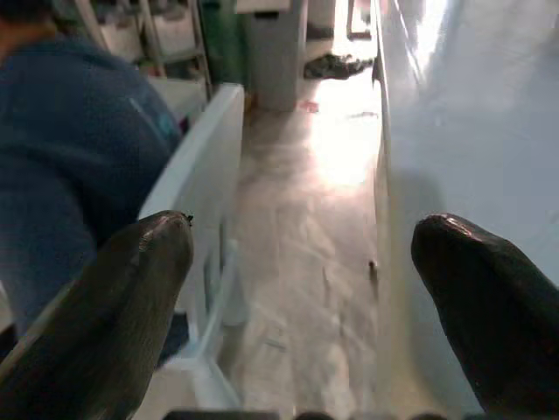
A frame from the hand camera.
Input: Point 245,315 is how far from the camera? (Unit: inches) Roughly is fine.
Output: About 37in
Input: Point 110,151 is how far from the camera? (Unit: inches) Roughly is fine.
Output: About 15in
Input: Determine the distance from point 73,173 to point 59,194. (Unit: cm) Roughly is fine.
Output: About 3cm
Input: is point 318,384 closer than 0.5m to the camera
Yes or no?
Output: No
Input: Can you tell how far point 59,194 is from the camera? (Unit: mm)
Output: About 335mm
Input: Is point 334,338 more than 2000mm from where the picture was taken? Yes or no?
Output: No
